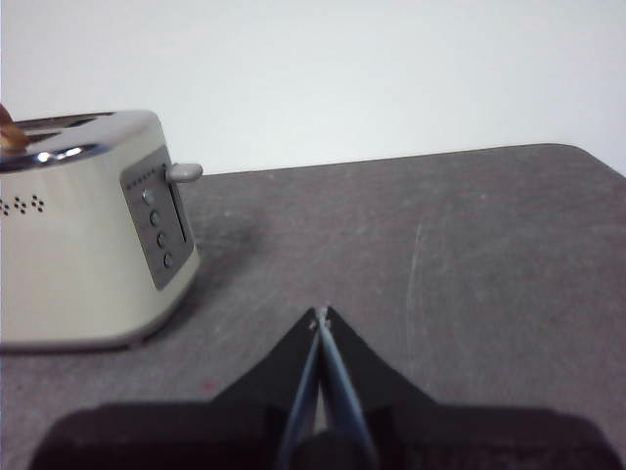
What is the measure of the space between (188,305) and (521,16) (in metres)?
0.62

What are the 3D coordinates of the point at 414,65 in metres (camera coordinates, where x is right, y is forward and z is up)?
(0.148, 0.704, 0.268)

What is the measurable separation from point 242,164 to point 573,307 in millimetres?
595

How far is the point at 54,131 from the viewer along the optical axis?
354 mm

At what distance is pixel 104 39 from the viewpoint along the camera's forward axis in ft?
2.36

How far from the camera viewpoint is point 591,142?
73.6 cm

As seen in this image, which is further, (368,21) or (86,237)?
(368,21)

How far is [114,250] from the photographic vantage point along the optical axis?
0.34 metres

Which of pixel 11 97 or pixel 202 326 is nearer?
pixel 202 326

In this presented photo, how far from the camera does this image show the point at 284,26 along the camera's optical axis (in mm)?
693

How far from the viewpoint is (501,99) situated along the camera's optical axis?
71.6 cm

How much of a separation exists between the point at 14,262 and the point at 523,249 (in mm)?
457

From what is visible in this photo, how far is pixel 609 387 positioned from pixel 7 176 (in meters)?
0.43

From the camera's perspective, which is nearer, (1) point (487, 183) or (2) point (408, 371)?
(2) point (408, 371)

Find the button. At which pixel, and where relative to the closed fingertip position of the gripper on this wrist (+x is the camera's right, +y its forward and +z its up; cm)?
(155, 219), offset (-14.2, 25.3, 4.1)

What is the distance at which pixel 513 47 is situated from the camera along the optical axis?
679mm

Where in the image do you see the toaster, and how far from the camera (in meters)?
[88,245], 0.331 meters

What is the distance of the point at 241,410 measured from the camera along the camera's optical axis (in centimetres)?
5.7

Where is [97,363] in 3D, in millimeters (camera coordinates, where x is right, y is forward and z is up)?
(-188, 374, -110)
